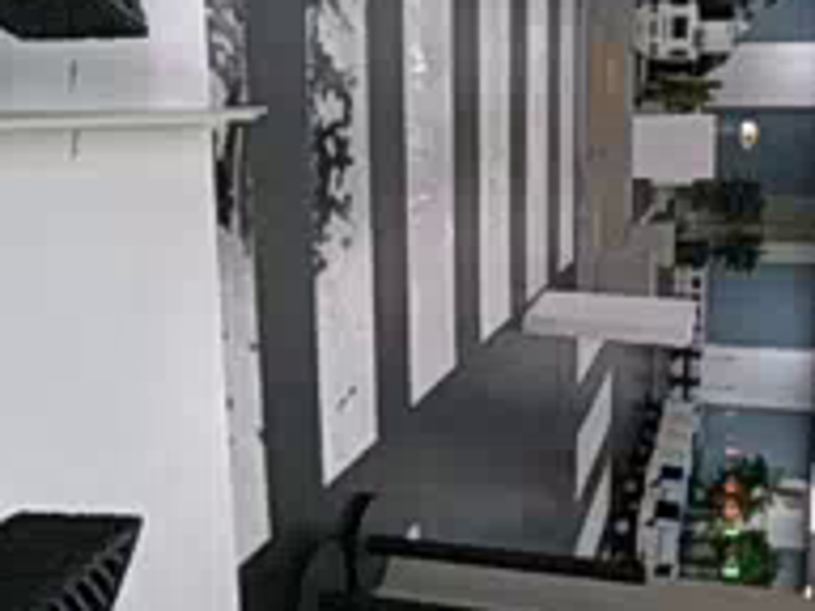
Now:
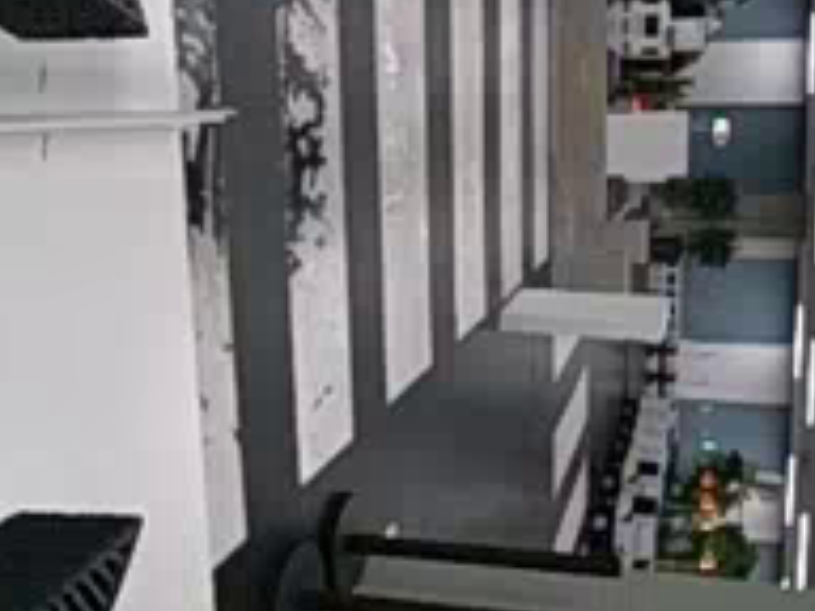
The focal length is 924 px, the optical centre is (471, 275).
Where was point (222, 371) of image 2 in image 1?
[247, 370]
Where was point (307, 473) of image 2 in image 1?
[330, 473]
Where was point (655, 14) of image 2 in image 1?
[684, 16]
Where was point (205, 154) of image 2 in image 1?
[233, 154]
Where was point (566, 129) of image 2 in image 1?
[592, 131]
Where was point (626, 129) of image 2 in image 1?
[652, 131]
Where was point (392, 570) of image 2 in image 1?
[414, 572]
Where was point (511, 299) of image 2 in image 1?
[535, 301]
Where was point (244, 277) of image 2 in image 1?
[269, 277]
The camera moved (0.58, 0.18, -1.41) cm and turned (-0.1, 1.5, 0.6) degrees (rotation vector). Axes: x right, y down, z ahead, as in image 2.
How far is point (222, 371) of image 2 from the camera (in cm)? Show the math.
Same point in image 1: (247, 370)
Lens distortion: small
Corrected for the turn = (247, 370) rotated by (0.1, -1.5, -0.6) degrees = (222, 371)
Shift in x = 222 - 222 = 0 px, too small to triangulate
Depth by eye: about 220.0 cm
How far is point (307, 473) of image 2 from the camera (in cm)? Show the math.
Same point in image 1: (330, 473)
Lens distortion: small
Corrected for the turn = (330, 473) rotated by (0.1, -1.5, -0.6) degrees = (307, 474)
Shift in y = 474 - 473 = 1 px, too small to triangulate
Depth by eye: about 269.0 cm
